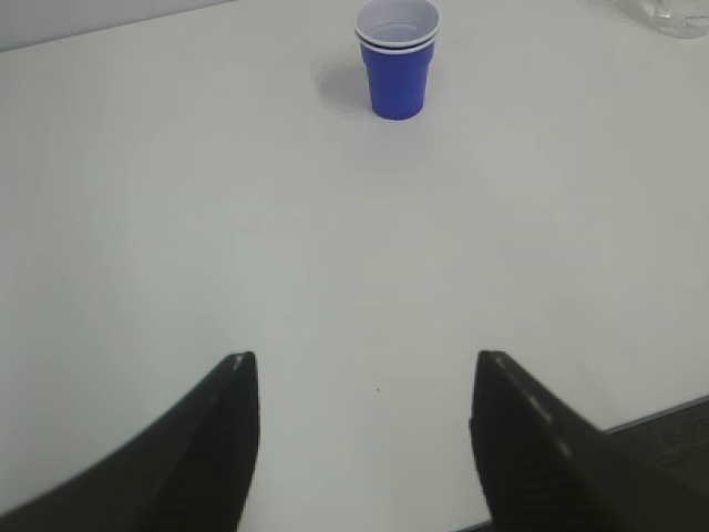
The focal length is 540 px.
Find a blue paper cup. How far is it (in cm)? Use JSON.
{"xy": [397, 57], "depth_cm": 44.5}
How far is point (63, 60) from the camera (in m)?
0.595
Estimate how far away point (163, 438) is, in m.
0.080
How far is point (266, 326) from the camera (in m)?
0.390
